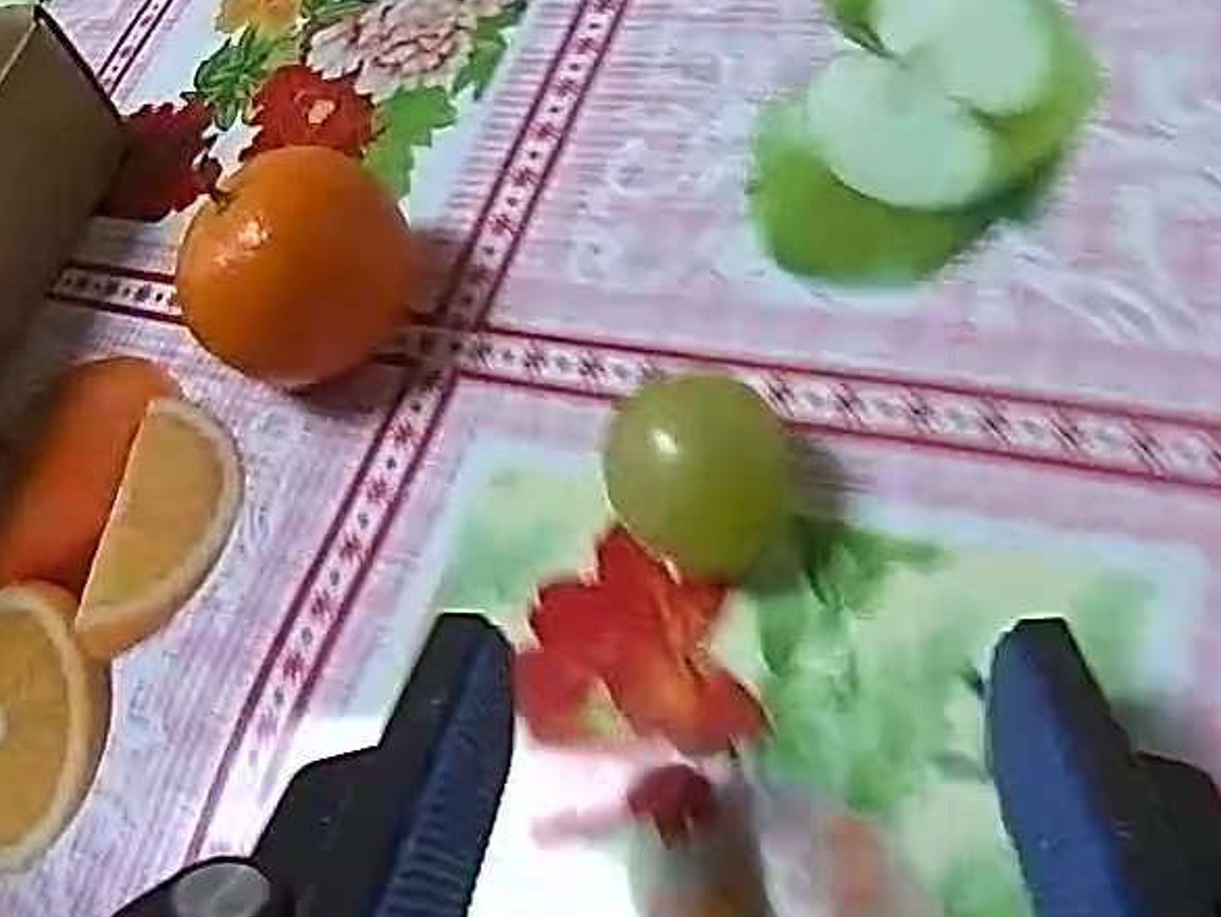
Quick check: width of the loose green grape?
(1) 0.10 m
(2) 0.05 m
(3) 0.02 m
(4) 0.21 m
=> (3) 0.02 m
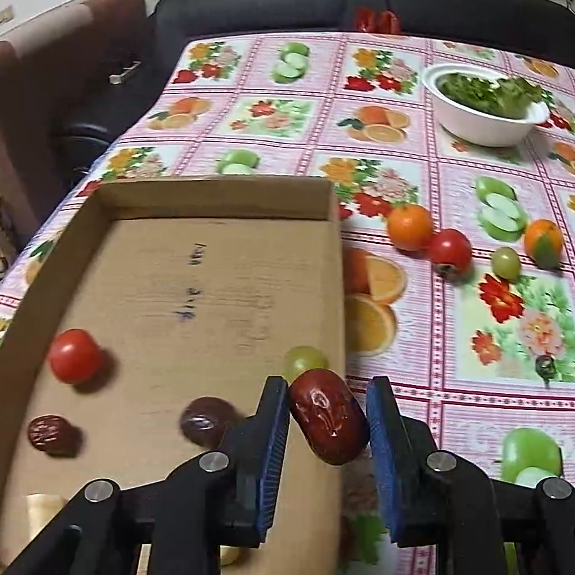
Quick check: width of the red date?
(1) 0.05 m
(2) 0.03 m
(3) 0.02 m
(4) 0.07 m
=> (3) 0.02 m
